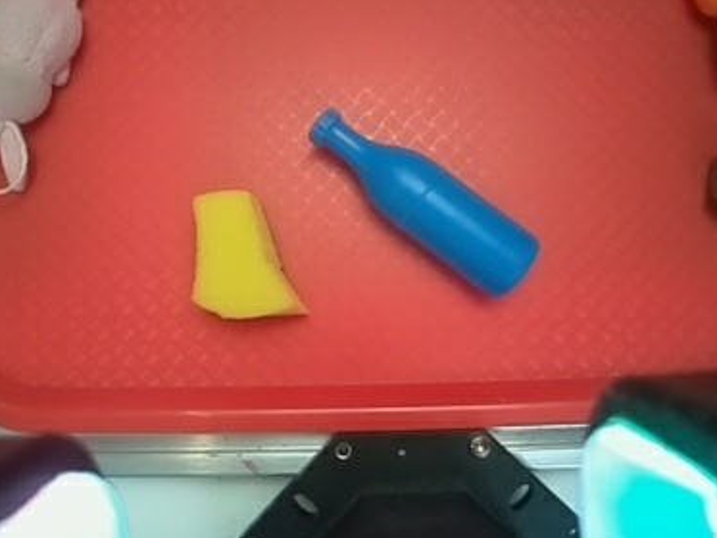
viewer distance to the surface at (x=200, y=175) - 30.3 centimetres.
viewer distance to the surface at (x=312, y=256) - 30.0 centimetres.
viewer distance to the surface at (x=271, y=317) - 29.6 centimetres.
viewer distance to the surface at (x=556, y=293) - 29.9 centimetres.
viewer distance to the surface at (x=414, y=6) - 30.8 centimetres.
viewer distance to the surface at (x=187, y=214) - 30.1 centimetres.
